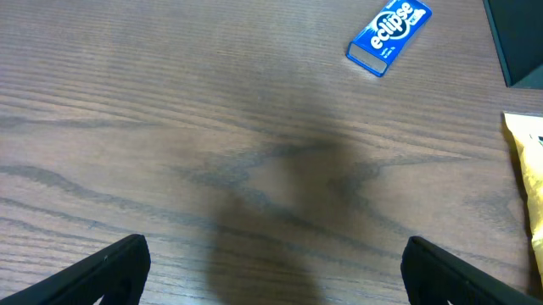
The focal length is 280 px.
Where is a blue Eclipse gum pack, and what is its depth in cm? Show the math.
Location: (376, 47)
Edges: (373, 20), (404, 45)
Apparent span = sqrt((404 - 373)^2 + (45 - 20)^2) = 40 px
True span ≈ 3.4 cm
Distance from the camera = focal length * true span / apparent span = 280 * 3.4 / 40 = 23.8 cm
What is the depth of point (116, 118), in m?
0.227
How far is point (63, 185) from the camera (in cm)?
20.6
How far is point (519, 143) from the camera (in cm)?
20.7
